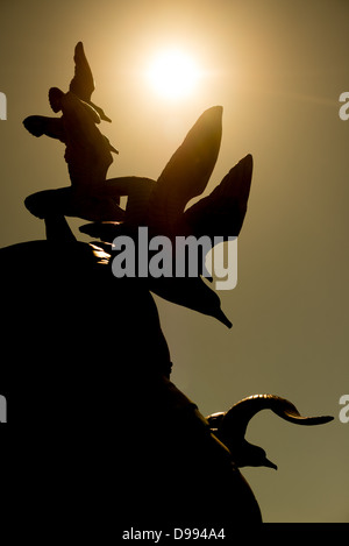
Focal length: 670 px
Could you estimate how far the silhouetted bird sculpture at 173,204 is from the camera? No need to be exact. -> 3.65 m
